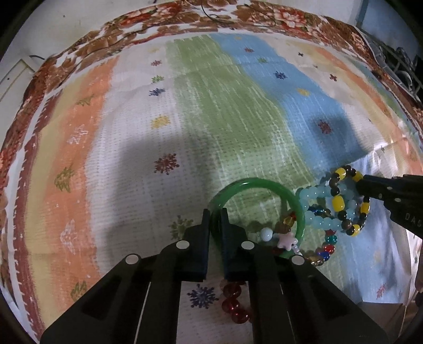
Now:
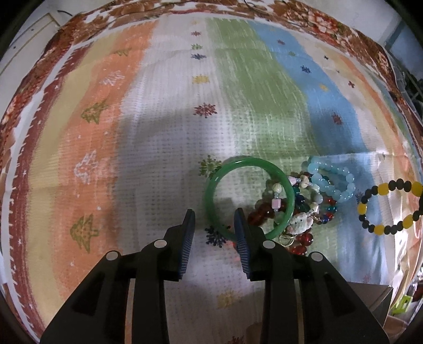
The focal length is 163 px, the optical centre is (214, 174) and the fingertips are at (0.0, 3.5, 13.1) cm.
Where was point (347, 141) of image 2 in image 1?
[341, 150]
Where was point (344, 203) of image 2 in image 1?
[344, 231]
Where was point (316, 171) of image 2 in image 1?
[307, 207]
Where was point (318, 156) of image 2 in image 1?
[307, 185]
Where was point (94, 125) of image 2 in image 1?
[67, 193]
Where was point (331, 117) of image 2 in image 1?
[318, 126]
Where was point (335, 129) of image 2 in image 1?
[325, 141]
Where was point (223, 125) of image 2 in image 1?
[188, 178]
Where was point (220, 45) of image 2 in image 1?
[182, 71]
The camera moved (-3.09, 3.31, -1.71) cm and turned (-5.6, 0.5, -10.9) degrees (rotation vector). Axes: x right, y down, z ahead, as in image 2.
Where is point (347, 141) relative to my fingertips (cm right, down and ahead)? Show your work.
In image 1: (341, 150)
Lens distortion: too large to triangulate
Depth by eye ≈ 17.0 cm
Right of the camera ≈ 19.0 cm
Down from the camera ≈ -4.8 cm
Offset = (right, down, depth) - fingertips = (19.0, -4.8, 17.0) - (0.0, 3.5, 13.1) = (19.0, -8.3, 3.9) cm
Between the fingers? no
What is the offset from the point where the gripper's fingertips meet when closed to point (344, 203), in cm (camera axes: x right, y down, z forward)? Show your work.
In image 1: (344, 231)
Lens distortion: too large to triangulate
Depth by eye ≈ 14.4 cm
Right of the camera ≈ 15.3 cm
Down from the camera ≈ 3.4 cm
Offset = (right, down, depth) - fingertips = (15.3, 3.4, 14.4) - (0.0, 3.5, 13.1) = (15.3, -0.1, 1.3) cm
Between the fingers? no
